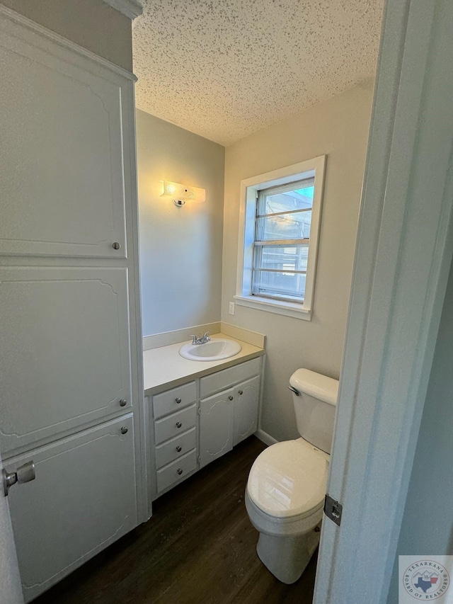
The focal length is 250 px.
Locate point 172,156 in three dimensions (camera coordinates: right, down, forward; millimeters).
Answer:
(-399, -1070, 1834)

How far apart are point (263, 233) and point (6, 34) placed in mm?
1704

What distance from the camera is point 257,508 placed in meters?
1.12

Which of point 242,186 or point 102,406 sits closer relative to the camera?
point 102,406

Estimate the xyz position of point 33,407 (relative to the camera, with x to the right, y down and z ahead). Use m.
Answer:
(-0.74, 0.41, 0.96)

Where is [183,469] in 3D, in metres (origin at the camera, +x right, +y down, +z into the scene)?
(-0.28, 1.09, 1.62)

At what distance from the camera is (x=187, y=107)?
1.60m

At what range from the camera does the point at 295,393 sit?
1.58m

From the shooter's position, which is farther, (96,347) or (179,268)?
(179,268)

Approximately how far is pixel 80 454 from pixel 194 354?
99 centimetres

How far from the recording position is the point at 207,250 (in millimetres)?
2166

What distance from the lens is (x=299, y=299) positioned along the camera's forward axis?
1.89m

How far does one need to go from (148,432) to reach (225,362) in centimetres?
62

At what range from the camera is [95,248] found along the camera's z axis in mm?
1040

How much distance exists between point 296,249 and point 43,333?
5.38 ft

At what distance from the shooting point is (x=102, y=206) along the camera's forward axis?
3.41 feet

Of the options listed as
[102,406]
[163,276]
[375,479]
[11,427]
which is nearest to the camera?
[375,479]

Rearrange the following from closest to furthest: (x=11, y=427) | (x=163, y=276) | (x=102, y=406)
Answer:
(x=11, y=427) → (x=102, y=406) → (x=163, y=276)

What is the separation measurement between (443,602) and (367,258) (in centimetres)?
64

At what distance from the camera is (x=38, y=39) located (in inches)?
32.7

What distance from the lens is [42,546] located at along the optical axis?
1.04m

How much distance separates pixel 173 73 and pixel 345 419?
174 cm
